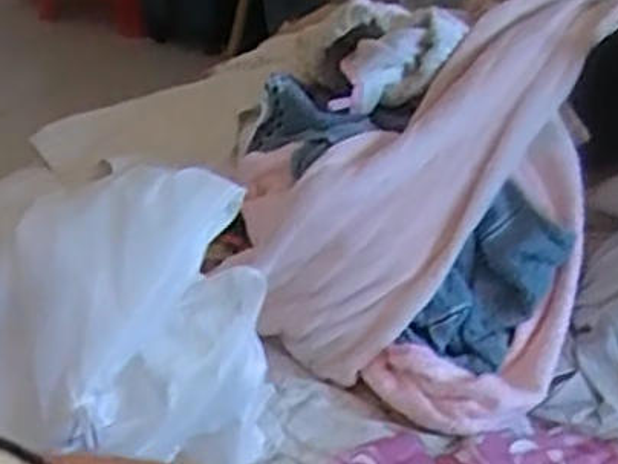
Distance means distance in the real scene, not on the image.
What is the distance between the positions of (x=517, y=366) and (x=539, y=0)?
33.5 cm

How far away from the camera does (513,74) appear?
0.79 metres

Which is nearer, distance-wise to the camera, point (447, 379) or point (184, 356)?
point (184, 356)

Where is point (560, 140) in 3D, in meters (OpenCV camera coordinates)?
(0.200, -0.073, 0.777)

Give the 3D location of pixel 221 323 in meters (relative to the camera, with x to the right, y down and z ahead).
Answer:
(-0.055, 0.058, 0.603)

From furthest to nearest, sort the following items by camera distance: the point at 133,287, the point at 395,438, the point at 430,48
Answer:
the point at 430,48
the point at 395,438
the point at 133,287

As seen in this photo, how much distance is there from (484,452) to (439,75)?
0.31 m

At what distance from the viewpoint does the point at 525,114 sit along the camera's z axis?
77.6 centimetres

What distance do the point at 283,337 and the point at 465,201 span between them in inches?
6.81

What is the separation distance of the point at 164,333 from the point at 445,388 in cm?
21.6

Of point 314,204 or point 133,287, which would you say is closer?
point 133,287

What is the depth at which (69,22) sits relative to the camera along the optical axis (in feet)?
8.02

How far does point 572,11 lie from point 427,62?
0.14m

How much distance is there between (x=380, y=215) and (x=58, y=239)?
242 millimetres

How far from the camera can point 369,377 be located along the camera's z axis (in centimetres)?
70.1

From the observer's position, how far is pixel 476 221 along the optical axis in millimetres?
742

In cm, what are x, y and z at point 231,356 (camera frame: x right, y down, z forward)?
(-4.9, 7.8, 60.1)

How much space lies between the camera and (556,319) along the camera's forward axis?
0.72 meters

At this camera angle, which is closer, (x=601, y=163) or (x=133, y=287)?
(x=133, y=287)

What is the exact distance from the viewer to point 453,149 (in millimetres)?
752

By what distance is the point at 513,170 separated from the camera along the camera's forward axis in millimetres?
763

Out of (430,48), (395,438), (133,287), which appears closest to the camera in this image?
(133,287)

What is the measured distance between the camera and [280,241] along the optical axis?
0.72m
